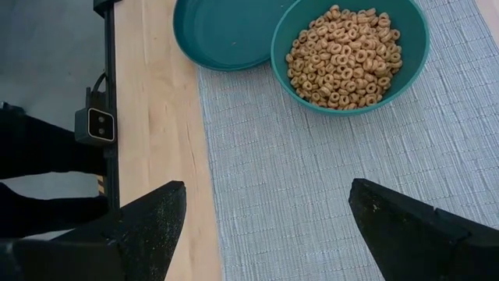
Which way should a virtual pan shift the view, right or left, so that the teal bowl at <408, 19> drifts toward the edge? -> left
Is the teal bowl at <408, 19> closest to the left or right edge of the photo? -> right
